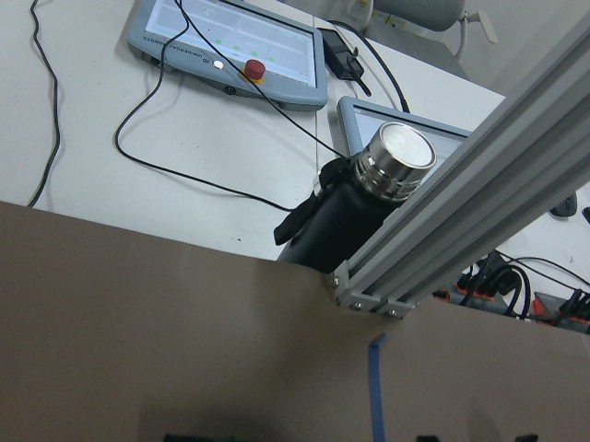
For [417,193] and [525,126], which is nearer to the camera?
[525,126]

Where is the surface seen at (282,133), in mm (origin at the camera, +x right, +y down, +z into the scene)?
(-18, -124, 595)

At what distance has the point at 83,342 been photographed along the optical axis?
26.1 cm

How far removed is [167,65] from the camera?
0.565 meters

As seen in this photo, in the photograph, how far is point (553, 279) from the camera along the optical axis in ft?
2.058

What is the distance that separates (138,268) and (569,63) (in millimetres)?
285

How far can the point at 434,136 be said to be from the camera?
0.687 meters

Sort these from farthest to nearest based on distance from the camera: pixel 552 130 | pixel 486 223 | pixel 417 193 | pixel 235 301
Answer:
pixel 235 301
pixel 417 193
pixel 486 223
pixel 552 130

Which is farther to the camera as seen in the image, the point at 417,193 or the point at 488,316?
the point at 488,316

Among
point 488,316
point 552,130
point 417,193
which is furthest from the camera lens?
point 488,316

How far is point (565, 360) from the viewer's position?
42.4 centimetres

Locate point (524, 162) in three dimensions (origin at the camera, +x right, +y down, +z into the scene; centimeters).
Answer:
(12.8, -3.4, 24.0)

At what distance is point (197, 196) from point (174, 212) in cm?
3.6

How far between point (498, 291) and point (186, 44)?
1.596 feet

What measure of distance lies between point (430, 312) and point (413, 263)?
0.101 m

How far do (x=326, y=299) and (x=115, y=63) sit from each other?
41.2cm

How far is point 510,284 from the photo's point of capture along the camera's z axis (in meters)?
0.475

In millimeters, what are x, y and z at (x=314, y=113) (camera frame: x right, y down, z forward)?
(29, -166, 648)

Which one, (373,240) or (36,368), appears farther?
(373,240)

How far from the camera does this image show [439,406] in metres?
0.337

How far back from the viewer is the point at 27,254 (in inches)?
10.77

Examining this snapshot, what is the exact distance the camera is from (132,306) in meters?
0.283

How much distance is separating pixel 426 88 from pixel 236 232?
525 mm
